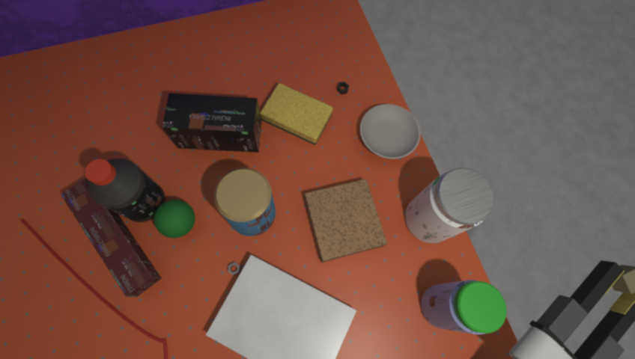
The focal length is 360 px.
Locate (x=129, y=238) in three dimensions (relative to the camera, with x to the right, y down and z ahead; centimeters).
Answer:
(-27.2, 8.5, 52.0)

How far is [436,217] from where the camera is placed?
1.527 ft

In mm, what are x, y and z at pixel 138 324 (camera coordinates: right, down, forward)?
(-253, 205, 507)

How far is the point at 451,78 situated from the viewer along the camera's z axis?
170.0 centimetres

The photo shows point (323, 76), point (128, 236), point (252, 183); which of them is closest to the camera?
point (252, 183)

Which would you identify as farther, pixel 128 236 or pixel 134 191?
pixel 128 236

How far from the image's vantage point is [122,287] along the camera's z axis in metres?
0.487

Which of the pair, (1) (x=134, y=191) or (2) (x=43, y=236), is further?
(2) (x=43, y=236)

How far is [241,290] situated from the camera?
504 millimetres

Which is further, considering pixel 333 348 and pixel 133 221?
pixel 133 221

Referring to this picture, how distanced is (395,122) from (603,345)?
1.347ft

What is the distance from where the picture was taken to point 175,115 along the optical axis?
533 millimetres

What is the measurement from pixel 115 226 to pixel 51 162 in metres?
0.181

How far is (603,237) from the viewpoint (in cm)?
147.9

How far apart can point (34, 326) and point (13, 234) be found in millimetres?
143

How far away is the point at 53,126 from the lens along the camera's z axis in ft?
1.968

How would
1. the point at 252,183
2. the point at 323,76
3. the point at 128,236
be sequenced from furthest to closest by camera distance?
the point at 323,76, the point at 128,236, the point at 252,183

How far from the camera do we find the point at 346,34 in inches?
27.34

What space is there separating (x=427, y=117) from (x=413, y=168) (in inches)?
43.29

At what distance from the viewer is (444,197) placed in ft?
1.465

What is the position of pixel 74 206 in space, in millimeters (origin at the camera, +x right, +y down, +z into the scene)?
(-352, 40, 520)

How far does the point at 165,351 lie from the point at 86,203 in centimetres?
24.1

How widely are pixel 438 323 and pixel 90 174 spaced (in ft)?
1.591
